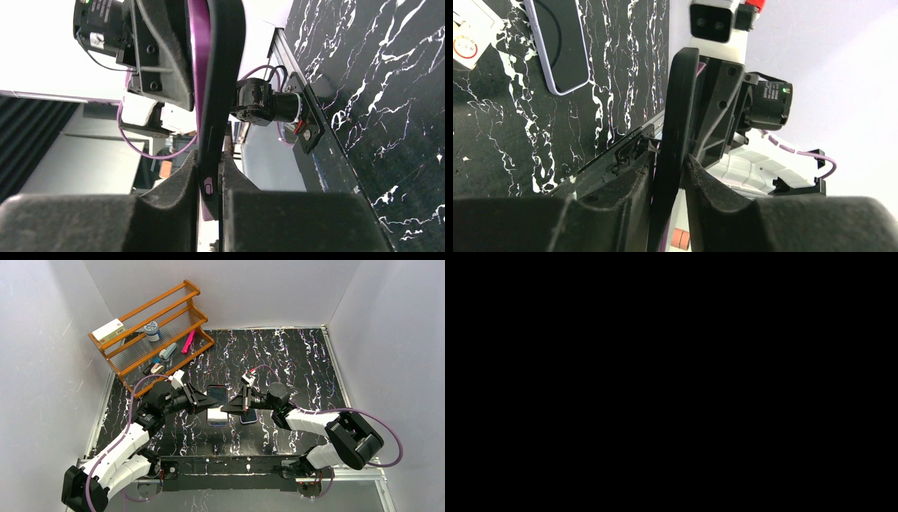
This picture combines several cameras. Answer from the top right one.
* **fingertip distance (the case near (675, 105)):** 46 millimetres
